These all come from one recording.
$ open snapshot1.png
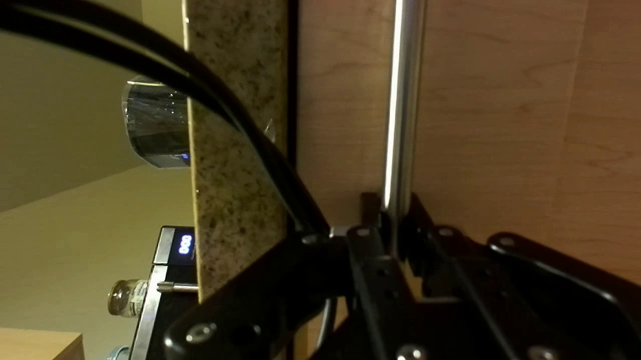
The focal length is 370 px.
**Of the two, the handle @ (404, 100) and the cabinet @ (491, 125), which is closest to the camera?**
The handle

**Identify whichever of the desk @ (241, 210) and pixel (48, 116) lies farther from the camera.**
Pixel (48, 116)

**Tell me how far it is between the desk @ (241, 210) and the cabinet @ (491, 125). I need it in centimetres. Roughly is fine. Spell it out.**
Thirteen centimetres

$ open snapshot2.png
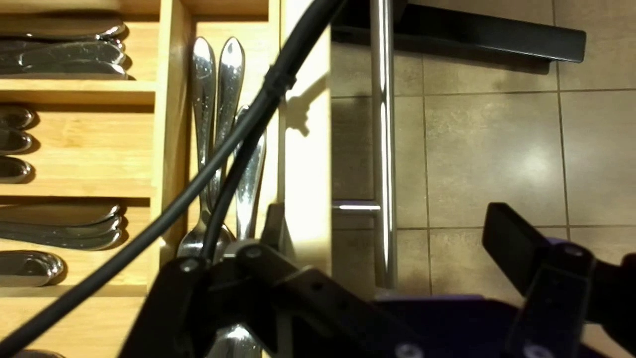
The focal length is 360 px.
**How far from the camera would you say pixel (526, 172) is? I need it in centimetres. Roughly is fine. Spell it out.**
Ninety-three centimetres

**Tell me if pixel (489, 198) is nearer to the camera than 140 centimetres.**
Yes

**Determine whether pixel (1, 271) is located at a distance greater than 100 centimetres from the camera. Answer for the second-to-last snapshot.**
Yes

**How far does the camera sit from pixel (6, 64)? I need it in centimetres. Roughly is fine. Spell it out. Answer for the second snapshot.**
Twenty-three centimetres

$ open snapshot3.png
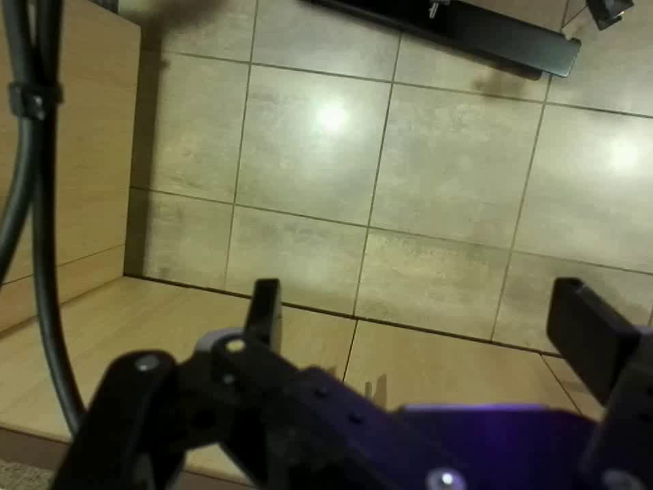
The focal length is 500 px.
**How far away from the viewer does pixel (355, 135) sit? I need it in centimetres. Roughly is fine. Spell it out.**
One hundred twenty-one centimetres

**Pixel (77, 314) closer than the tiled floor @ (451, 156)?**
Yes

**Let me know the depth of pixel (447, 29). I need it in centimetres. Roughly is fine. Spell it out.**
One hundred six centimetres

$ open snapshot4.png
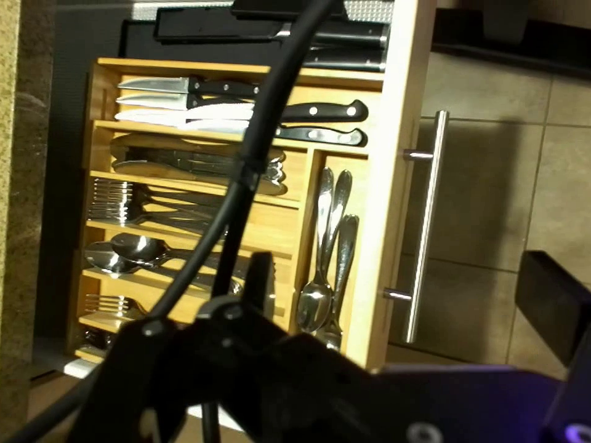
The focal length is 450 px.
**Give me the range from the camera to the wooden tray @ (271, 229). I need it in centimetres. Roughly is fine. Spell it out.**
Fifty centimetres

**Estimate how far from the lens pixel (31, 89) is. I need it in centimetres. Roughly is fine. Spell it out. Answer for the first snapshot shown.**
Two hundred ninety-four centimetres

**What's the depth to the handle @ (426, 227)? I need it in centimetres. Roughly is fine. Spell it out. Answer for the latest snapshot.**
Thirty-nine centimetres

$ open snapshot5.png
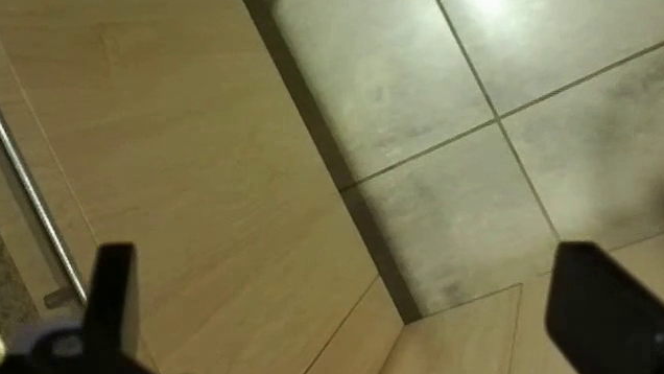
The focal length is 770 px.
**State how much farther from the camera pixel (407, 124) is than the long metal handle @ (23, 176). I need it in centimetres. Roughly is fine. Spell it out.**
Seventy centimetres

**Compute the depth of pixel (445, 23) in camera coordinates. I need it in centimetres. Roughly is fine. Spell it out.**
One hundred fourteen centimetres

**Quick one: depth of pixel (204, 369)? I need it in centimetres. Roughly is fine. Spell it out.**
Sixty-two centimetres

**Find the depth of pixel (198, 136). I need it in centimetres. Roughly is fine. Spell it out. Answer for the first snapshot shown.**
Sixteen centimetres

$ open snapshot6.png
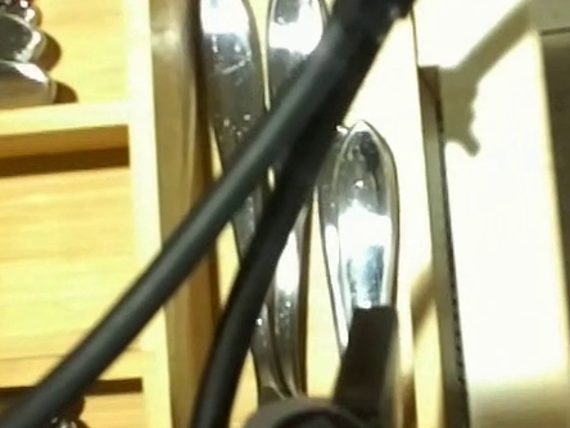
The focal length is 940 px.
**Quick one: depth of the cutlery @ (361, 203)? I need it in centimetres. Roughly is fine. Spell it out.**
Twenty-two centimetres

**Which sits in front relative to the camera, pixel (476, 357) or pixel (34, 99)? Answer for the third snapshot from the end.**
Pixel (34, 99)

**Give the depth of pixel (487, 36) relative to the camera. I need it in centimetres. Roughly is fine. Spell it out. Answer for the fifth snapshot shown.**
One hundred thirteen centimetres

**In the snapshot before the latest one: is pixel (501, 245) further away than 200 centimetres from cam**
No

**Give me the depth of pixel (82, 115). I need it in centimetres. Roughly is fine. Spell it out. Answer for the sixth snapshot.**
Twenty-five centimetres

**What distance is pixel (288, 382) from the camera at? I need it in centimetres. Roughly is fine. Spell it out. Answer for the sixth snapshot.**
Twenty-three centimetres

